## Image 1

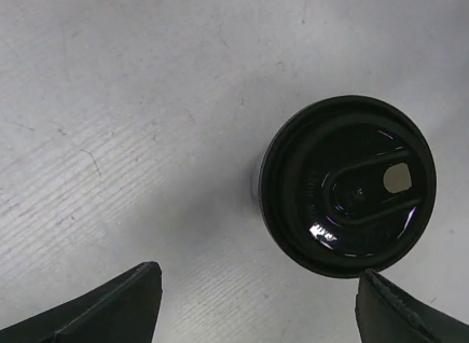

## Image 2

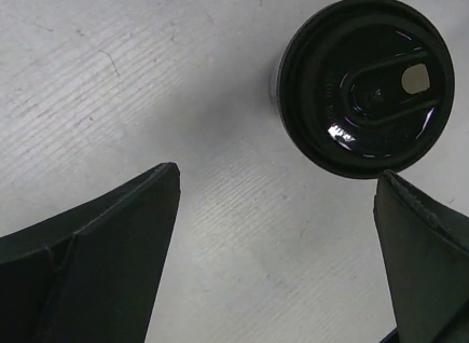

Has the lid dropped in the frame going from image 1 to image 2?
no
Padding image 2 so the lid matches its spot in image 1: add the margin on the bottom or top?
top
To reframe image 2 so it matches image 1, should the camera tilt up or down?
up
